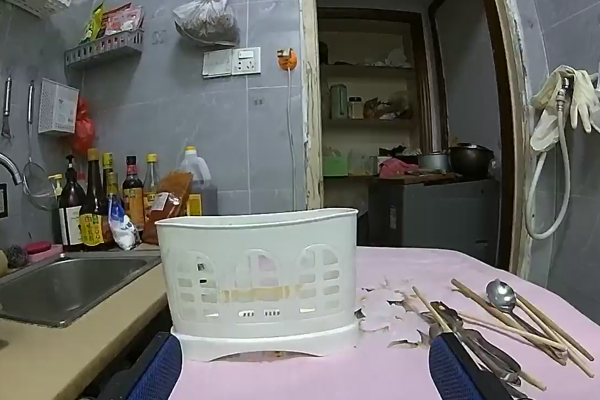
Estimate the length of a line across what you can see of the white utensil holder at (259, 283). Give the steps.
True size ≈ 17.7 cm
Edges: (167, 292), (356, 280)
Size in the image = √((356 - 167)² + (292 - 280)²) = 189 px
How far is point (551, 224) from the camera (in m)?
0.920
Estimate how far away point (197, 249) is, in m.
0.276
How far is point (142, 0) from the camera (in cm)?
80.7
